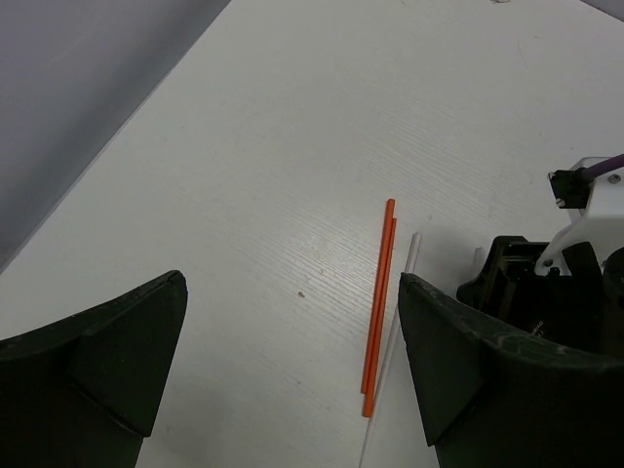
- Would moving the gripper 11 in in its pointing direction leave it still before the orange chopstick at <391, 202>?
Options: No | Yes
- No
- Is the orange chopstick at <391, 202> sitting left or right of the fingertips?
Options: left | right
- right
